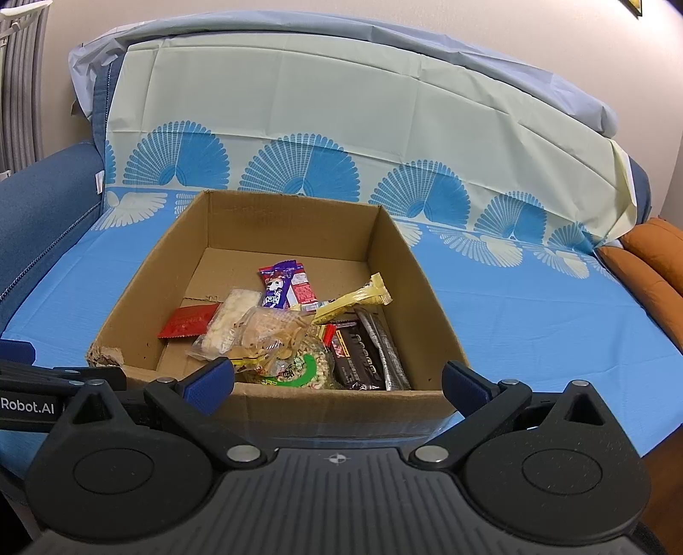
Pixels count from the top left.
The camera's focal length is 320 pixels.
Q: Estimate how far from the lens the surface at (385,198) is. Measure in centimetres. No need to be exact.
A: The camera is 72 cm from the surface at (385,198).
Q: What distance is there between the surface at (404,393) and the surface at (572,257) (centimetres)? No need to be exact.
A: I get 91 cm.
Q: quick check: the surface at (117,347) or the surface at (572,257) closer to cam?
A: Closer: the surface at (117,347)
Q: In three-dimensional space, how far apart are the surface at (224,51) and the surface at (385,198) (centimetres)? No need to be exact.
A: Roughly 52 cm.
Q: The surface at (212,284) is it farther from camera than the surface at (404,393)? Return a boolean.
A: True
